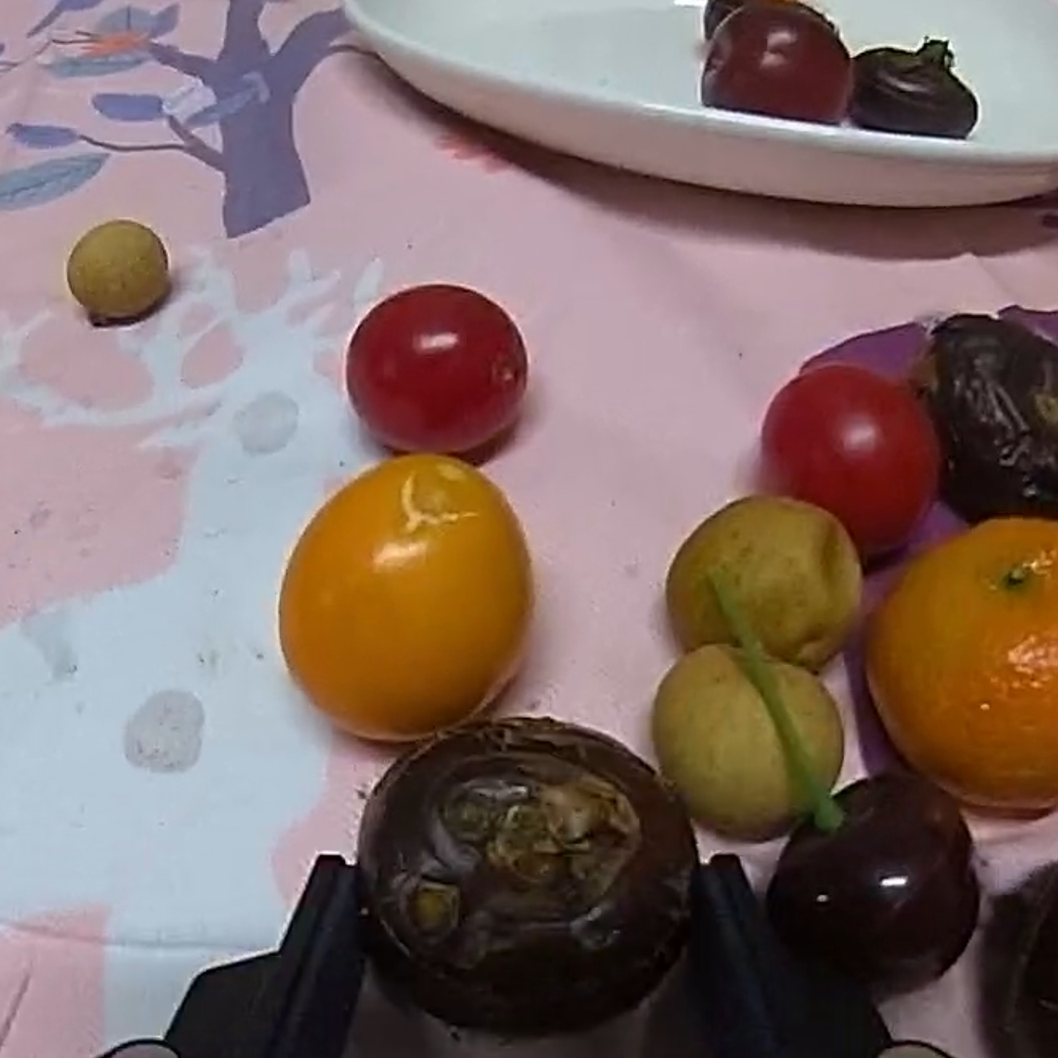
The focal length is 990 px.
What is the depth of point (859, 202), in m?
0.201
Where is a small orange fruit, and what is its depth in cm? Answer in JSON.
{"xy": [1002, 648], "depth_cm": 11.7}
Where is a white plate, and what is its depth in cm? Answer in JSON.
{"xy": [550, 19], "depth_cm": 28.6}
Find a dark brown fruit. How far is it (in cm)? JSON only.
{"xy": [523, 857], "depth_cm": 10.8}
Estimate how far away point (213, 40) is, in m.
0.300
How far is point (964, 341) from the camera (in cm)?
15.5
